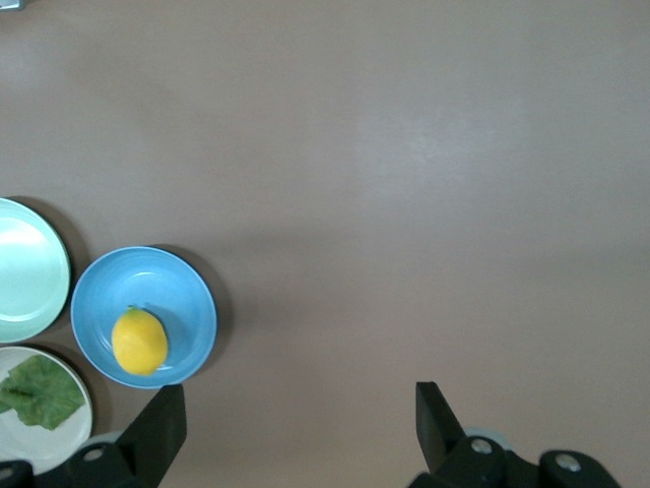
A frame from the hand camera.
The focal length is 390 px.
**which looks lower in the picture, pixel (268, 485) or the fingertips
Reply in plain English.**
Pixel (268, 485) is lower in the picture.

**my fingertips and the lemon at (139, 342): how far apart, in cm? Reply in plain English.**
The lemon at (139, 342) is located 40.3 cm from the end effector's fingertips.

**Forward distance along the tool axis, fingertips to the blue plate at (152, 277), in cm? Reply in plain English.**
The approach depth from the fingertips to the blue plate at (152, 277) is about 37.4 cm.

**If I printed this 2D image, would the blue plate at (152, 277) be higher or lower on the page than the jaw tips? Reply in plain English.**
In the 2D image, the blue plate at (152, 277) appears higher than the jaw tips.

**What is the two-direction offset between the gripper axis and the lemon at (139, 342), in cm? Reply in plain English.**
In gripper coordinates, pointing the fingers straight at the lemon at (139, 342) calls for a shift of 22.2 cm left and 9.9 cm down.

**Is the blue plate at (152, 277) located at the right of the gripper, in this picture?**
Nope

